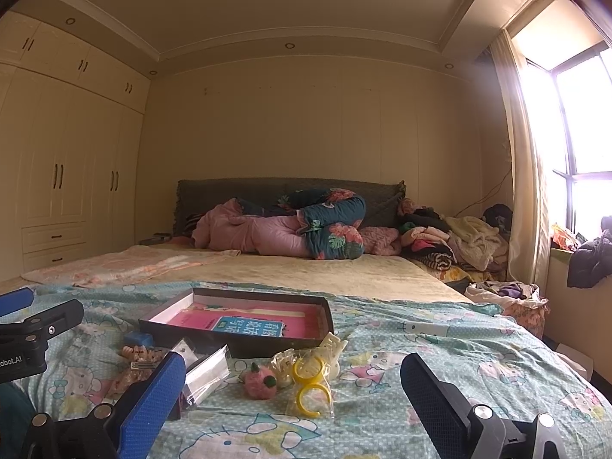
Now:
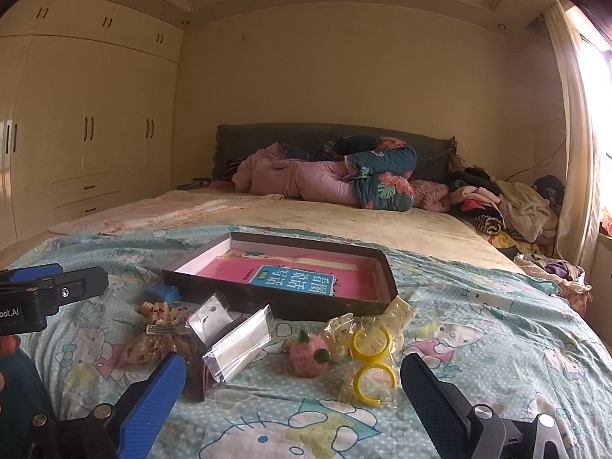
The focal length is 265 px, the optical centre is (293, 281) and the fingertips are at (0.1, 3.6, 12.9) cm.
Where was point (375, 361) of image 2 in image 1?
[312, 382]
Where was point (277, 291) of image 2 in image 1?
[234, 335]
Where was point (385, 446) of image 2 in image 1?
[324, 444]
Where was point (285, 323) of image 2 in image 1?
[241, 360]
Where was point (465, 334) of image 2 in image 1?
[397, 359]
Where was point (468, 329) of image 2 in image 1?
[400, 355]
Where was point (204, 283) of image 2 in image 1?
[173, 331]
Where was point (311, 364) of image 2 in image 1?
[262, 388]
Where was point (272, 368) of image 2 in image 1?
[232, 394]
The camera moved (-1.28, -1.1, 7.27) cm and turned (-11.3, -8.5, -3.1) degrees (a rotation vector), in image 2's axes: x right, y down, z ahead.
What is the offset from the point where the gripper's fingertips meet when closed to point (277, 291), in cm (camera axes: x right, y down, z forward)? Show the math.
In image 1: (234, 335)
Lens distortion: too large to triangulate
Depth ≈ 29.4 cm
Right of the camera = (x - centre x) * depth / focal length = (277 - 293) * 29.4 / 265 = -1.8 cm
Down from the camera = (y - centre y) * depth / focal length = (291 - 281) * 29.4 / 265 = 1.1 cm
From the fingertips = (right, down, depth) - fingertips = (-1.8, 1.1, 29.4) - (0.1, 3.6, 12.9) = (-1.9, -2.5, 16.5) cm
Would the fingertips close on that exact spot? no
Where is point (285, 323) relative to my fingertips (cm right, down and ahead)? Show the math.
In image 1: (241, 360)
Lens distortion: too large to triangulate
Depth ≈ 28.8 cm
Right of the camera = (x - centre x) * depth / focal length = (285 - 293) * 28.8 / 265 = -0.9 cm
Down from the camera = (y - centre y) * depth / focal length = (323 - 281) * 28.8 / 265 = 4.6 cm
From the fingertips = (right, down, depth) - fingertips = (-0.9, 4.6, 28.8) - (0.1, 3.6, 12.9) = (-1.0, 1.0, 15.9) cm
Would the fingertips close on that exact spot? no
